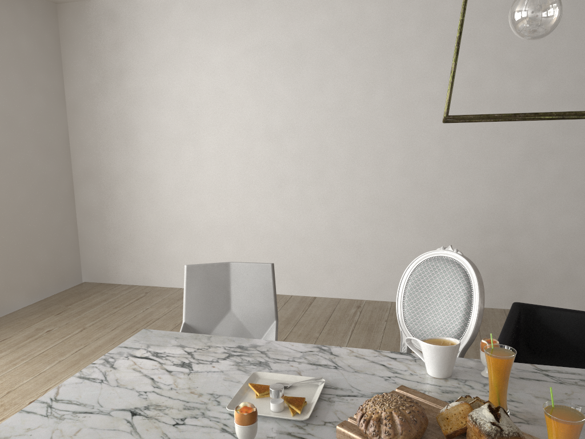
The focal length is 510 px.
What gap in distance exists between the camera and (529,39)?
0.91m

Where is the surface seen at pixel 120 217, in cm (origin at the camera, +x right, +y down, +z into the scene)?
(-148, -2, 435)

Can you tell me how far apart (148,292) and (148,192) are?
0.84 m

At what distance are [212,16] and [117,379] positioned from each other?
10.3 feet

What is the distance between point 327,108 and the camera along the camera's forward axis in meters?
3.72

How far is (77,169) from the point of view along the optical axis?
4392 mm

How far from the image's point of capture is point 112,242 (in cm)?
441

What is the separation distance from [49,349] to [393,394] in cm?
264

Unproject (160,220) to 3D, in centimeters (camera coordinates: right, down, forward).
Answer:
(-110, 1, 425)

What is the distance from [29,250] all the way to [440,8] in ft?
11.5

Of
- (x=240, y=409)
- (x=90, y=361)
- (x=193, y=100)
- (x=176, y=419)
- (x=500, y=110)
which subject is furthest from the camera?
(x=193, y=100)

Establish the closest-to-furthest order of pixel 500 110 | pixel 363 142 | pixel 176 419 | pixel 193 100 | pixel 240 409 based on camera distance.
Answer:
pixel 240 409, pixel 176 419, pixel 500 110, pixel 363 142, pixel 193 100

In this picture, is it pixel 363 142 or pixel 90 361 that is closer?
pixel 90 361

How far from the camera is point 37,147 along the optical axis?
158 inches

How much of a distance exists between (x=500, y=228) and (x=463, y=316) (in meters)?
1.98

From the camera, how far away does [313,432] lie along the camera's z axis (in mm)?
1147

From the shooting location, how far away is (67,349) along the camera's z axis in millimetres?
3082

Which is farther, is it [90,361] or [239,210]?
[239,210]

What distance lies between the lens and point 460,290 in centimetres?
178

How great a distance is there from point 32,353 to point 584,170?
3.66 meters

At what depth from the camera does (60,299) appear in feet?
13.3

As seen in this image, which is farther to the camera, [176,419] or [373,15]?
[373,15]

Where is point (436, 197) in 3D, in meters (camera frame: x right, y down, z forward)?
(1.02, -0.16, 3.61)
